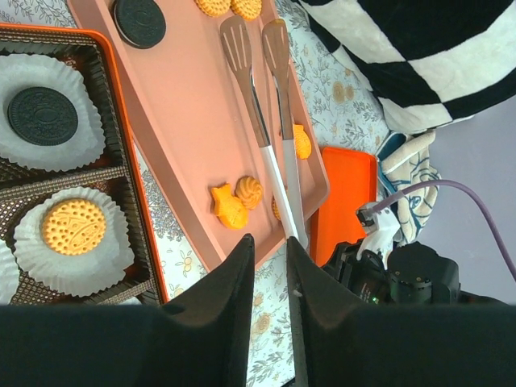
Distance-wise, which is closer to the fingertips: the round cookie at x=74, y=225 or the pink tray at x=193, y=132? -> the round cookie
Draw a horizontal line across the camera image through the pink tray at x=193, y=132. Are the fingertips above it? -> no
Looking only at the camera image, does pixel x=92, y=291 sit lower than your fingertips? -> yes
